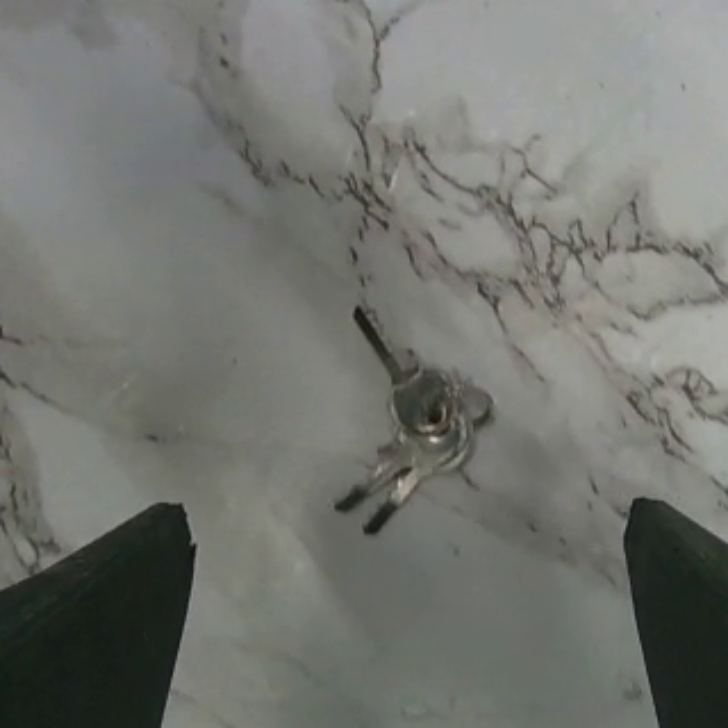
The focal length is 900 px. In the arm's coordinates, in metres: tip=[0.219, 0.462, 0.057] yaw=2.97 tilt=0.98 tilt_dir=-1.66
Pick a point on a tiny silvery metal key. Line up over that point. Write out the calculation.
Tiny silvery metal key: pixel (440, 412)
Going straight down, the gripper lands at: (438, 520)
Offset right in the picture ~ 0.001 m
Offset up in the picture ~ 0.023 m
Picture right, in the arm's axes = (cos(yaw), sin(yaw)) = (cos(2.97), sin(2.97)) = (-0.985, 0.171)
Picture up, in the arm's axes = (-sin(yaw), cos(yaw)) = (-0.171, -0.985)
Move = offset right * picture right + offset up * picture up = 0.001 * (-0.985, 0.171) + 0.023 * (-0.171, -0.985) = (-0.005, -0.022) m
New position = tip + move = (0.219, 0.462) + (-0.005, -0.022) = (0.214, 0.440) m
Distance to move = sqrt((-0.005)**2 + (-0.022)**2) = 0.023 m
Lined up already (within 0.02 m)? 0.023 >= 0.02, so no
